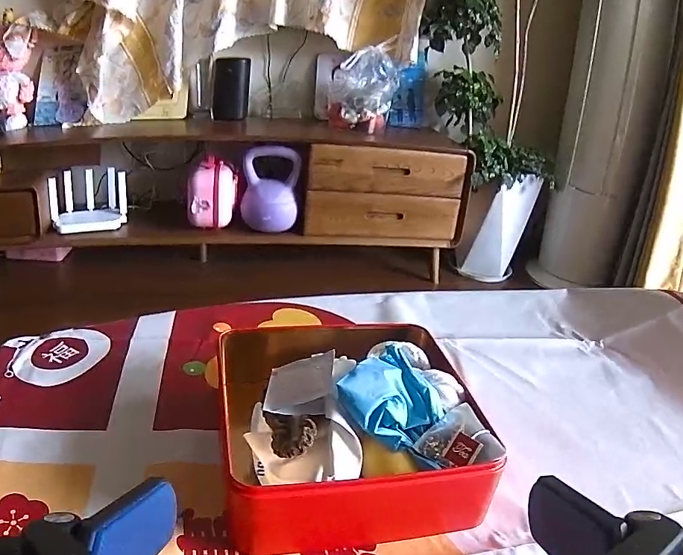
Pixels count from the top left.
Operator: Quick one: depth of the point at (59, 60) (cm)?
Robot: about 162.9cm
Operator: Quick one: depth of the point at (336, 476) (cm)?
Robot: about 33.5cm
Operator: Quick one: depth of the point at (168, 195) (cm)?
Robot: about 189.7cm
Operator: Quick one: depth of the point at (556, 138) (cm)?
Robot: about 190.2cm
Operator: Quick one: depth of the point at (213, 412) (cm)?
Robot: about 44.6cm
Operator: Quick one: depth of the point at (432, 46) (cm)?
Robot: about 171.4cm
